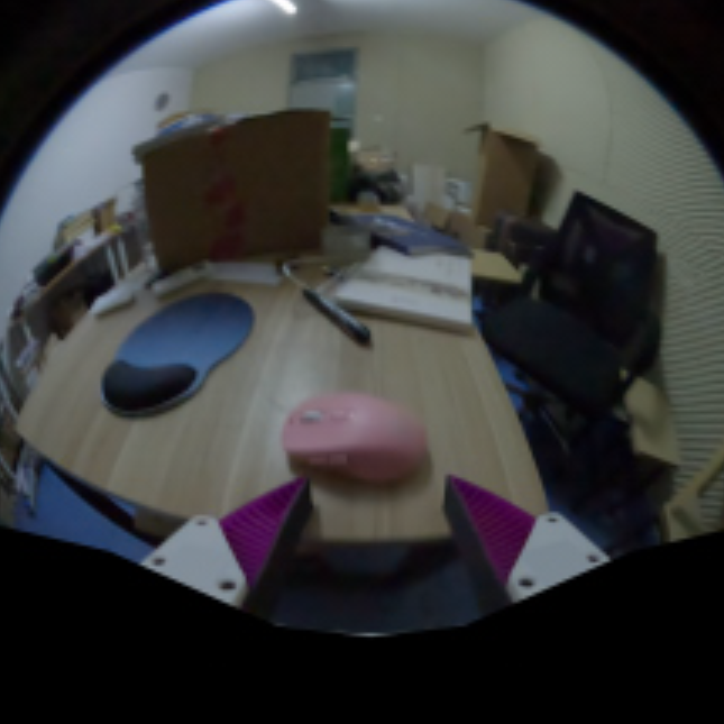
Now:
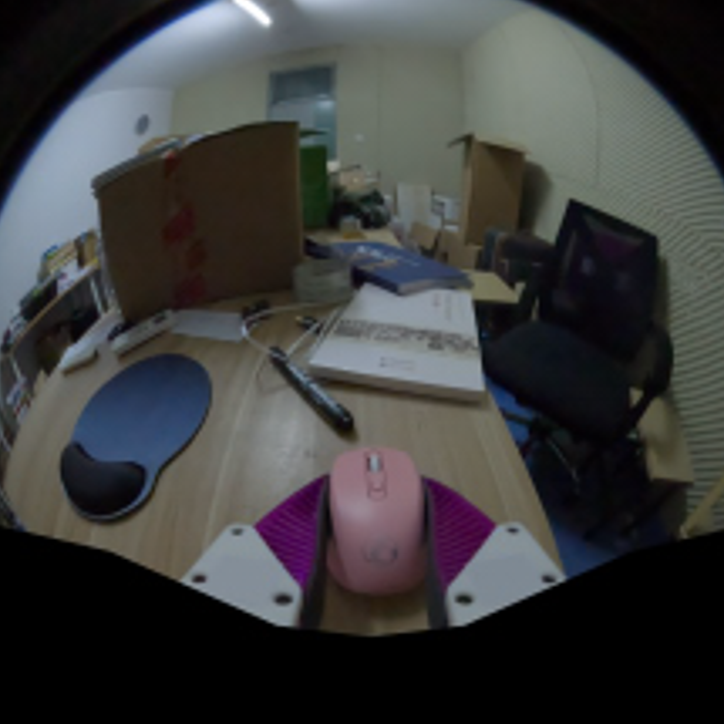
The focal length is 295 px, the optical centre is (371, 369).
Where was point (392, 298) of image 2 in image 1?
[403, 258]
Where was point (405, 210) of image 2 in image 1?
[420, 190]
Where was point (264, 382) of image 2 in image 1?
[298, 310]
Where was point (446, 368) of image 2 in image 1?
[442, 306]
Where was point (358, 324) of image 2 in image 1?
[375, 273]
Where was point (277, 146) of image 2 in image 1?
[312, 129]
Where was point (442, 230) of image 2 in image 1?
[455, 211]
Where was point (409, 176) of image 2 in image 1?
[425, 158]
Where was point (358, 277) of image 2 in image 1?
[375, 241]
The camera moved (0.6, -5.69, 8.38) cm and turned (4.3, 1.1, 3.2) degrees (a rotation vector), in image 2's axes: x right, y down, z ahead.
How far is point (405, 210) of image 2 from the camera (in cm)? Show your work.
Same point in image 1: (420, 190)
Lens distortion: too large to triangulate
Depth by eye ≈ 296.2 cm
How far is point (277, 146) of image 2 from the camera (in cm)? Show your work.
Same point in image 1: (312, 129)
Lens distortion: too large to triangulate
Depth by eye ≈ 34.6 cm
